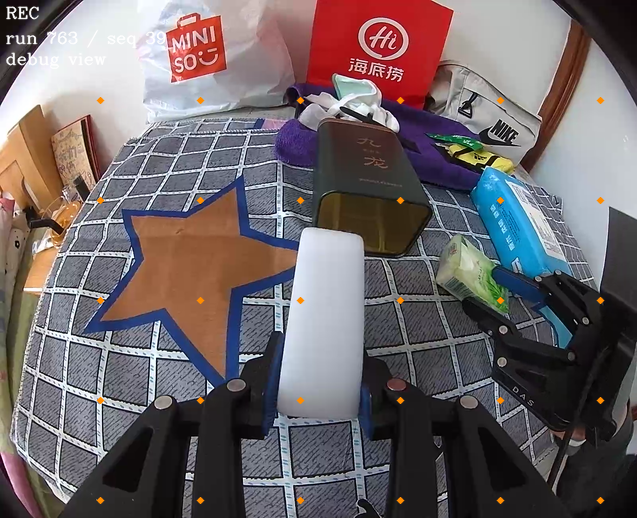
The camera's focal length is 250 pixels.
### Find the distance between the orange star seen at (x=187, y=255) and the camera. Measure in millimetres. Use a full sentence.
Seen from the camera, the orange star seen at (x=187, y=255) lies at a depth of 169 mm.

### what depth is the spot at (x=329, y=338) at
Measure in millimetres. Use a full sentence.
The spot at (x=329, y=338) appears at a camera distance of 88 mm.

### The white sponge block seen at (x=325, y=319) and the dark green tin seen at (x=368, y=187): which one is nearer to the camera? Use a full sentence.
Depth-wise, of the white sponge block seen at (x=325, y=319) and the dark green tin seen at (x=368, y=187), the nearer is the white sponge block.

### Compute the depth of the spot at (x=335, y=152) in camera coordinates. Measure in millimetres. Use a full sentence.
The spot at (x=335, y=152) lies at roughly 164 mm from the camera.

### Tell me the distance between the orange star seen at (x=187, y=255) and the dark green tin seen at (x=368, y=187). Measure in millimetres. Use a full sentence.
The orange star seen at (x=187, y=255) and the dark green tin seen at (x=368, y=187) sit about 140 mm from each other.

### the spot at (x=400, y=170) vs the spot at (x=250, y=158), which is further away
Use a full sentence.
Ranking the spot at (x=400, y=170) and the spot at (x=250, y=158) by depth, the farther comes out as the spot at (x=250, y=158).

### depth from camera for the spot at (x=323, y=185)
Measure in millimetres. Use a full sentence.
The distance between the lens and the spot at (x=323, y=185) is 148 mm.

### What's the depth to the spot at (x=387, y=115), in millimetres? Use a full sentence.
Relative to the camera, the spot at (x=387, y=115) sits at a depth of 313 mm.

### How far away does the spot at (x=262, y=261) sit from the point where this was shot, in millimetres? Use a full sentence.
Measured from the camera, the spot at (x=262, y=261) is 176 mm away.

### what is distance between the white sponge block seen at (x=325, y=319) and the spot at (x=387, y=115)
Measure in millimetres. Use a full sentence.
The white sponge block seen at (x=325, y=319) and the spot at (x=387, y=115) are 367 mm apart.

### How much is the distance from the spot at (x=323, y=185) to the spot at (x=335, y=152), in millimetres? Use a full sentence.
Going straight from the spot at (x=323, y=185) to the spot at (x=335, y=152) covers 39 mm.

